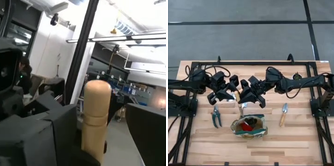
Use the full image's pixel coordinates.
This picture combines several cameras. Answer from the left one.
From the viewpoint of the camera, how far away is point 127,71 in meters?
5.694

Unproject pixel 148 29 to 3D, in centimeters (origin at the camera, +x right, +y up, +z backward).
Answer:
(157.7, 128.2, -358.9)

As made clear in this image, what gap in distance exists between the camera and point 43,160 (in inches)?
2.17

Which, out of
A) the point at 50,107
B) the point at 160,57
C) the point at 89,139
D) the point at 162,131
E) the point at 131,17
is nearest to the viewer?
the point at 162,131

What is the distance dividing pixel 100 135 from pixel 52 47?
5.043 metres

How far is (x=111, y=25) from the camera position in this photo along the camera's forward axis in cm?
358.2

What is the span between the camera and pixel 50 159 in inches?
2.41

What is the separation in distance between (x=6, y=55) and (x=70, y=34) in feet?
16.874

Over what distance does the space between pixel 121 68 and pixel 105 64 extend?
0.656 m

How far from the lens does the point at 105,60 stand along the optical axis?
218.58 inches

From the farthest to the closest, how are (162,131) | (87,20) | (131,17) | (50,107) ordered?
(131,17), (87,20), (50,107), (162,131)

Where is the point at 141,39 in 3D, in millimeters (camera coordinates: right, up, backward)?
(1104, 818, -2845)

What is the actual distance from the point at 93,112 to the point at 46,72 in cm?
500.9

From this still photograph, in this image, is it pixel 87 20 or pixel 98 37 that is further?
pixel 98 37

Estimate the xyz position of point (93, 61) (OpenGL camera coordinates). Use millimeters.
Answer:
(375, 753, -5447)

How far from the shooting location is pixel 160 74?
16.777 feet

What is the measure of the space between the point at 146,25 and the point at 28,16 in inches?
133.98

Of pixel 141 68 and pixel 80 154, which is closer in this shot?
pixel 80 154

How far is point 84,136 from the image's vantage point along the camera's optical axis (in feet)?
0.355

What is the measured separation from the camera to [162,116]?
68 mm

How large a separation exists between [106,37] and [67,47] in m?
1.908

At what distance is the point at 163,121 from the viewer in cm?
6.7

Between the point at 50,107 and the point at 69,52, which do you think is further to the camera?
the point at 69,52
